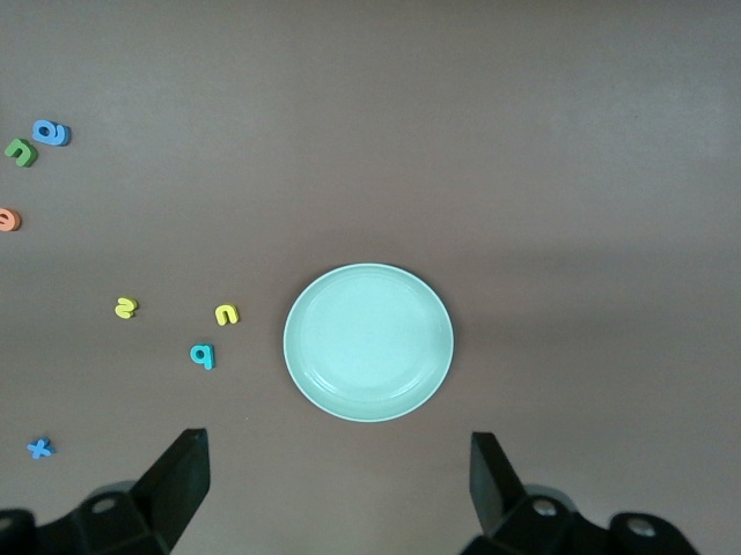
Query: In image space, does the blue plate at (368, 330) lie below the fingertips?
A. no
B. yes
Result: A.
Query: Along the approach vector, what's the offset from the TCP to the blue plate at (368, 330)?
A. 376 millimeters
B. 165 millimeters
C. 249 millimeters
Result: A.
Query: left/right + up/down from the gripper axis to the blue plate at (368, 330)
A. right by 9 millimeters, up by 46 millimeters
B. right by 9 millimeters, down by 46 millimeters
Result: B.
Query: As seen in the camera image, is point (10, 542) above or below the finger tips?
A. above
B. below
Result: B.
